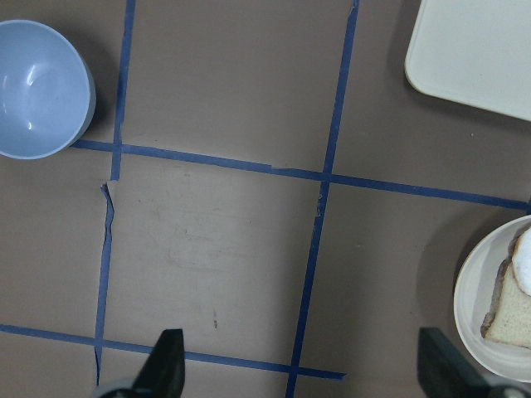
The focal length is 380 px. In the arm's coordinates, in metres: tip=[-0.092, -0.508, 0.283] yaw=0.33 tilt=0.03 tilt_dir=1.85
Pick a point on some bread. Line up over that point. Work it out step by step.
Bread: at (506, 325)
Going straight down, the gripper lands at: (280, 229)
Offset right in the picture: about 0.257 m
Offset up in the picture: about -0.113 m
Picture right, in the arm's axes = (cos(yaw), sin(yaw)) = (cos(0.33), sin(0.33)) = (0.946, 0.324)
Picture up, in the arm's axes = (-sin(yaw), cos(yaw)) = (-0.324, 0.946)
Move = offset right * picture right + offset up * picture up = 0.257 * (0.946, 0.324) + (-0.113) * (-0.324, 0.946) = (0.280, -0.024) m
Target = tip + move = (-0.092, -0.508) + (0.280, -0.024) = (0.188, -0.532) m
Length of the move = sqrt(0.280^2 + (-0.024)^2) = 0.281 m
Lined up before moving (within 0.02 m)? 0.281 >= 0.02, so no
